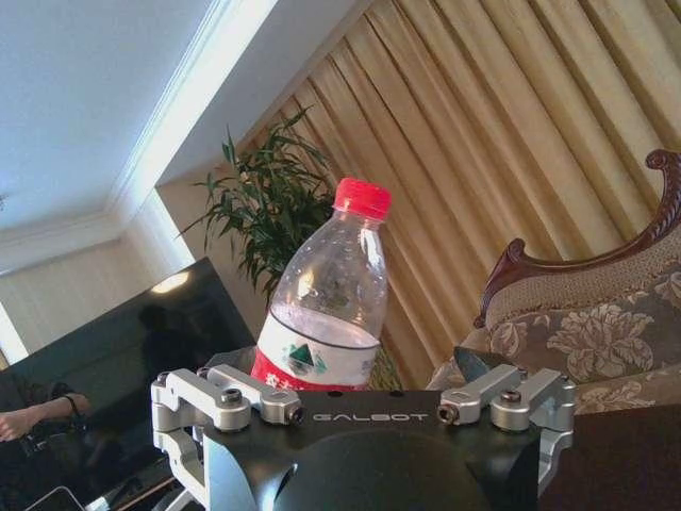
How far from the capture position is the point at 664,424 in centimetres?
48.5

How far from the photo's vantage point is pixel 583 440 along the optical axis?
1.749ft

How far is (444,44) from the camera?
216.4 centimetres

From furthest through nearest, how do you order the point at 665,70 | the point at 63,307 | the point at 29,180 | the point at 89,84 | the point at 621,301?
the point at 63,307
the point at 29,180
the point at 89,84
the point at 665,70
the point at 621,301

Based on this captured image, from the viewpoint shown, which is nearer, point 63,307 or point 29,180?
point 29,180

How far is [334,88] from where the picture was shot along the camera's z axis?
8.697 feet

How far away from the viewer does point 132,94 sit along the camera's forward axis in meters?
2.21

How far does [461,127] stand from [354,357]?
88.28 inches

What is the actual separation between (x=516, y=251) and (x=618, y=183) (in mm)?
640

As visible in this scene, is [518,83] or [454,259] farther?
[454,259]

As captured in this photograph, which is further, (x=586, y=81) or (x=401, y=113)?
(x=401, y=113)

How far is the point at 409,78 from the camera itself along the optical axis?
2340 mm

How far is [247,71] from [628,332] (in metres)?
2.02

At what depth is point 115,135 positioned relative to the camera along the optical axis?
2.48 metres

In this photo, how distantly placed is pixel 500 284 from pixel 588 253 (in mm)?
603

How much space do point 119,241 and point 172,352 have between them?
4.561ft

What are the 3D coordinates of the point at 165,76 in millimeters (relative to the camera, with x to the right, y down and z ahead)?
(-911, -973, 2213)

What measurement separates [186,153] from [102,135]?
476 mm

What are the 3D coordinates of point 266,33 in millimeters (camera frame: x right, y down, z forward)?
(-323, -1048, 1933)

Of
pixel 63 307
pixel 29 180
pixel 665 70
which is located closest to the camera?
pixel 665 70

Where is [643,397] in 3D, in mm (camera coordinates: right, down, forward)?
(869, 396, 1165)

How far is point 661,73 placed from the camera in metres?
1.65

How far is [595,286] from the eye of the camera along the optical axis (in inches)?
60.23
